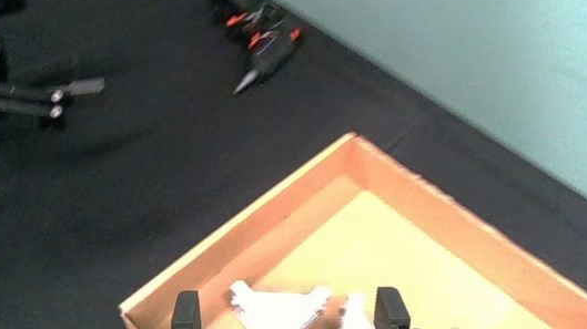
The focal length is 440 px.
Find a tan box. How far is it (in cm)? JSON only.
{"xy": [352, 223], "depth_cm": 31.7}
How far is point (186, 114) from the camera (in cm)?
38.1
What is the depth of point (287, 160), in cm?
35.6
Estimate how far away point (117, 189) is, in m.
0.320
